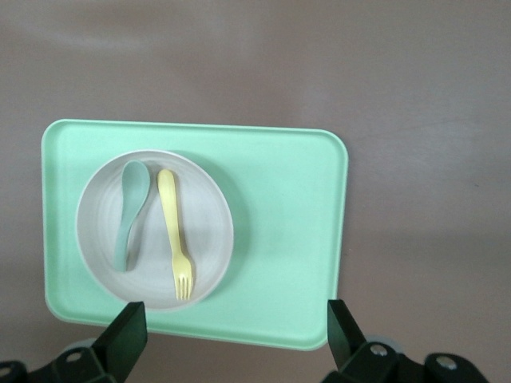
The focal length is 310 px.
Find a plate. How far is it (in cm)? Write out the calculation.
Pixel: (204, 213)
Opposite edges: (154, 150), (154, 309)
Apparent size = 309 − 150 = 159 px
Physical size ≈ 19.7 cm
Depth = focal length × physical size / apparent size = 310 × 19.7 / 159 = 38.4 cm
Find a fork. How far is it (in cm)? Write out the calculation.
Pixel: (181, 265)
Opposite edges: (165, 169), (187, 299)
Apparent size = √((187 − 165)² + (299 − 169)²) = 132 px
Physical size ≈ 16.2 cm
Depth = focal length × physical size / apparent size = 310 × 16.2 / 132 = 38.0 cm
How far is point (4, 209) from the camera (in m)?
0.411
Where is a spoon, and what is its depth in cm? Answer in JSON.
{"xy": [136, 171], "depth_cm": 36.2}
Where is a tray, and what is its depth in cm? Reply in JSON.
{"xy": [279, 177], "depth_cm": 36.5}
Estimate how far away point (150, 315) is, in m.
0.399
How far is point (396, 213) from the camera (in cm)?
35.6
